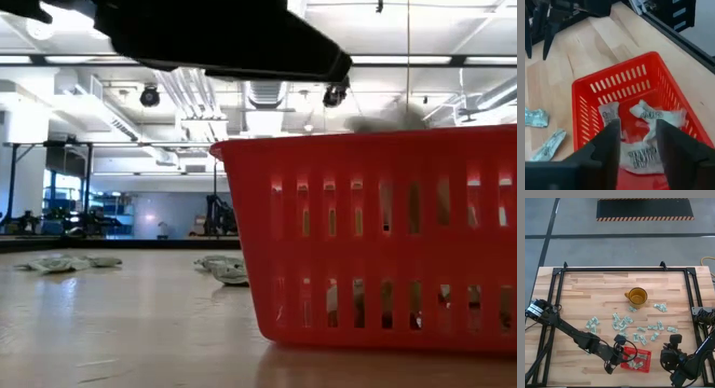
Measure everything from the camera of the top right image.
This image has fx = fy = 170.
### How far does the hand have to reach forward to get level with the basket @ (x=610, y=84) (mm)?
The approach depth from the fingertips to the basket @ (x=610, y=84) is about 119 mm.

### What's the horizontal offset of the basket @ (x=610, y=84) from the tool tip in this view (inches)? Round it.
The off-center distance of the basket @ (x=610, y=84) from the gripper centerline is 1 in left.

